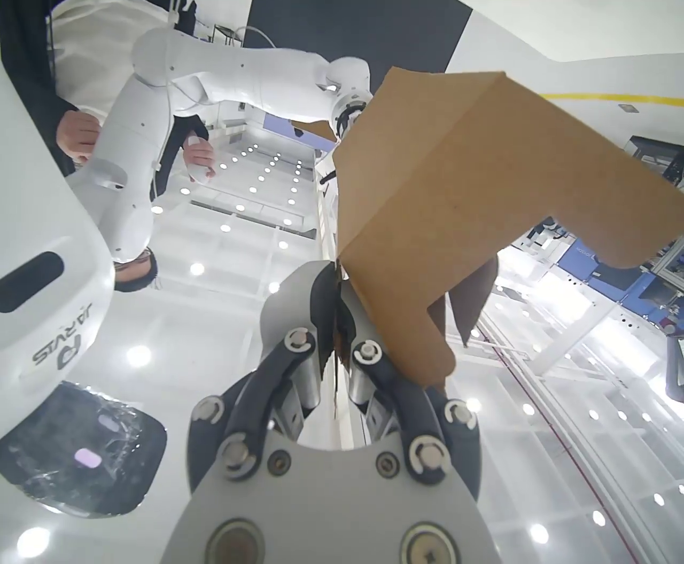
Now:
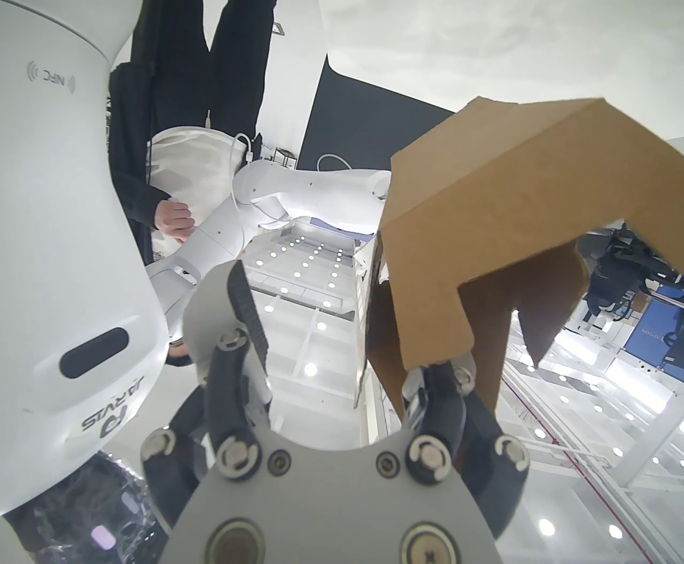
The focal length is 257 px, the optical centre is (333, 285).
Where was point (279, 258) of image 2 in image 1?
[231, 171]
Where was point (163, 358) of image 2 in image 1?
[110, 284]
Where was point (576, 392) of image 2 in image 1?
[509, 300]
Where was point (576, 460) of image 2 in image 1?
[501, 354]
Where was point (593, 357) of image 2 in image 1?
[529, 270]
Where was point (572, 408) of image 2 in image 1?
[503, 313]
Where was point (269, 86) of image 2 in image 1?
out of view
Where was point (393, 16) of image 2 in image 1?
out of view
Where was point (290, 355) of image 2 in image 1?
[253, 275]
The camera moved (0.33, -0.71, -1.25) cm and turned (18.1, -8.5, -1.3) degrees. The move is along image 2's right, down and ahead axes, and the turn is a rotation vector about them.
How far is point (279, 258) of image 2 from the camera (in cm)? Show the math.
In image 1: (231, 171)
Lens distortion: small
With the camera's turn undone = (231, 171) rotated by (-18.1, 8.5, 1.3) degrees = (281, 260)
Shift in x = 281 - 279 = 2 px, too small to triangulate
Depth ≈ 979.5 cm
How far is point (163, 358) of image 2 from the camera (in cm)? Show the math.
In image 1: (110, 284)
Lens distortion: too large to triangulate
Depth ≈ 31.7 cm
